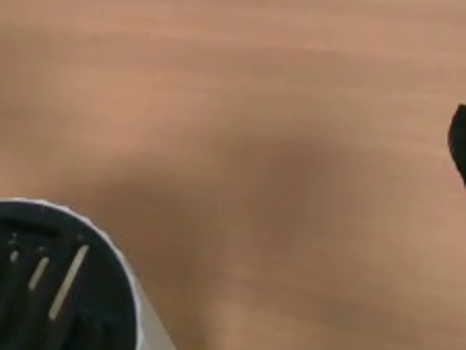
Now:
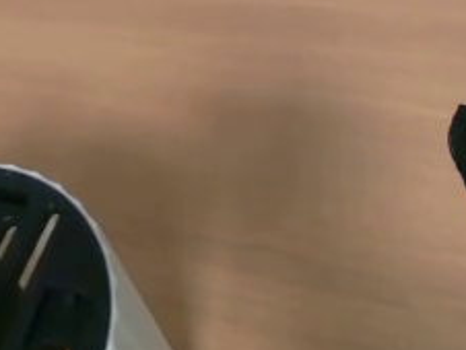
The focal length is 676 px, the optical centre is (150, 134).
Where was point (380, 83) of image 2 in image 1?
[389, 123]
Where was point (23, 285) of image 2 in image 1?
[55, 312]
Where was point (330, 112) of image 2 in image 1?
[342, 151]
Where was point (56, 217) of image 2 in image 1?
[85, 248]
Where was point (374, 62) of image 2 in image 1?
[383, 103]
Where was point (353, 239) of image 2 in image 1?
[366, 274]
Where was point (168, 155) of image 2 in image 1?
[185, 193]
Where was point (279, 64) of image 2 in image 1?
[291, 105]
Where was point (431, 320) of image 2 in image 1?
out of view
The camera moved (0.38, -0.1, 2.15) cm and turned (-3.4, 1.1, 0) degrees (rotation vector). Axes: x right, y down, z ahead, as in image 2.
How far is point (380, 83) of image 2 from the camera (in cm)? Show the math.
Same point in image 1: (389, 123)
Lens distortion: small
With the camera's turn undone = (389, 123) rotated by (3.4, -1.1, 0) degrees = (375, 83)
Shift in x = 375 - 380 = -5 px, too small to triangulate
Estimated depth: about 52.9 cm
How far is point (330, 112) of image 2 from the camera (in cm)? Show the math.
Same point in image 1: (342, 151)
Lens distortion: small
With the camera's turn undone = (342, 151) rotated by (3.4, -1.1, 0) degrees = (328, 111)
Shift in x = 328 - 330 = -2 px, too small to triangulate
Estimated depth: about 52.0 cm
